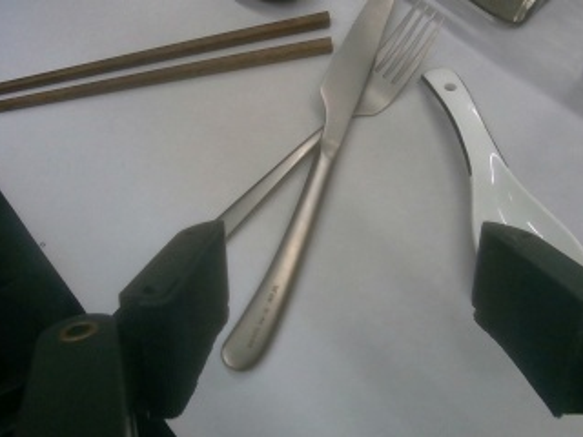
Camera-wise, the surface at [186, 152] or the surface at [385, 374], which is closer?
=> The surface at [385, 374].
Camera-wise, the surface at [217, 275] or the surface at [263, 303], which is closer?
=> The surface at [217, 275].
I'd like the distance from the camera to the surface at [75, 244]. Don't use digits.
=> Eight inches.
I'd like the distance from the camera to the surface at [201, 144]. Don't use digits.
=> Eight inches.
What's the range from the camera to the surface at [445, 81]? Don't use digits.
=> Eight inches.
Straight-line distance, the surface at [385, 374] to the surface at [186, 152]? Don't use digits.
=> Six inches.
